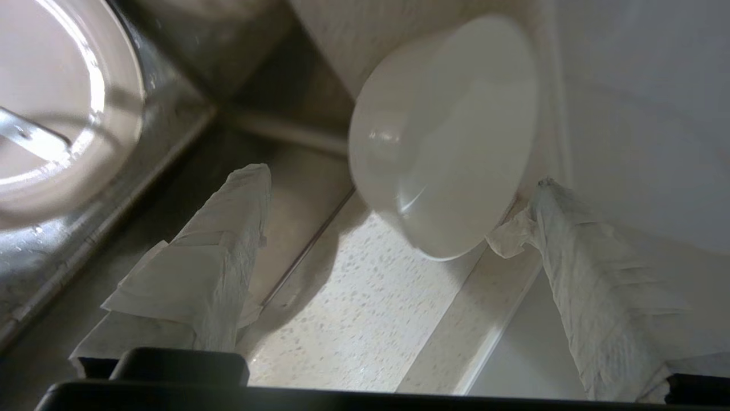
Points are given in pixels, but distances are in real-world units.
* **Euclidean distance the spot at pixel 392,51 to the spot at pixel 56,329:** 0.302 m
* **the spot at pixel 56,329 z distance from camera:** 0.265 m
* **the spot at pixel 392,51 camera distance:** 0.186 m
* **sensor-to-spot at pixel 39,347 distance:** 0.261 m
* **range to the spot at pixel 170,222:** 0.300 m
